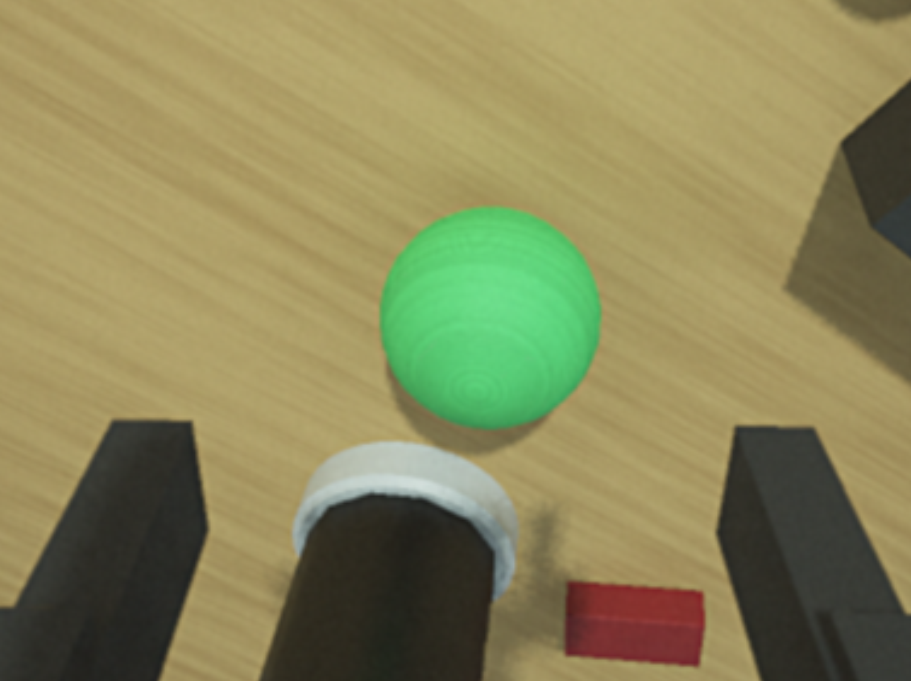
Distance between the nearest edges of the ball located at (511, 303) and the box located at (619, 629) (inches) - 5.3 inches
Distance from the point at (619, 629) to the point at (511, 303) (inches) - 7.9 inches
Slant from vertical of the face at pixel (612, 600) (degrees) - 0°
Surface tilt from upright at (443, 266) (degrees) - 25°
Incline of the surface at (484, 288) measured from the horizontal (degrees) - 51°
